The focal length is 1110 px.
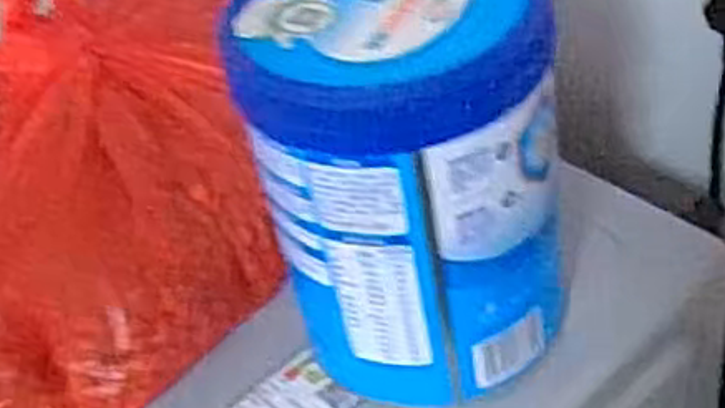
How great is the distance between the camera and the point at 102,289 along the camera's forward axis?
0.511m

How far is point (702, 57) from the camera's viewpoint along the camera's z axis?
2.059 feet

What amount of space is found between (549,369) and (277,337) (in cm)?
12.9

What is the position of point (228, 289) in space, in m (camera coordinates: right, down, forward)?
(-0.063, 0.040, 0.538)

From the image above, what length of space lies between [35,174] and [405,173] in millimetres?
217

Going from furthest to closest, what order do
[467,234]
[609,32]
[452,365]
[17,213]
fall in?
1. [609,32]
2. [17,213]
3. [452,365]
4. [467,234]

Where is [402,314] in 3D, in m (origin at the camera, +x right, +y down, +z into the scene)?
(0.016, 0.045, 0.456)

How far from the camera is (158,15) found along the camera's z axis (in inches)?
24.37

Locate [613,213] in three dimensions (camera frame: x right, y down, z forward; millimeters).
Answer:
(125, 5, 547)

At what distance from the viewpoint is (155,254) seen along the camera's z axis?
1.724ft

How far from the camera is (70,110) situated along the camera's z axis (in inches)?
22.20

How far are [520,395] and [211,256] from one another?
6.27 inches

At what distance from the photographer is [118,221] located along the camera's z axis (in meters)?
0.529

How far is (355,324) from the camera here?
0.469 m

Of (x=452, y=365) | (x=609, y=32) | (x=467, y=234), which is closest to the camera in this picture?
(x=467, y=234)

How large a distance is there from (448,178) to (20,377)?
0.225 m

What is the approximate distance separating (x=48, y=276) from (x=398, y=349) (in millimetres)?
162

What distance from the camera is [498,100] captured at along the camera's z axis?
40.8cm

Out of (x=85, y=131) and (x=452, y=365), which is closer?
(x=452, y=365)

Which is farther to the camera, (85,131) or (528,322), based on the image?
(85,131)

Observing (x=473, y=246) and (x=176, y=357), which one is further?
(x=176, y=357)

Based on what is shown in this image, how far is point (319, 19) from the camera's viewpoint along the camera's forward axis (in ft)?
1.403

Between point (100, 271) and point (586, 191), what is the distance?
239 mm
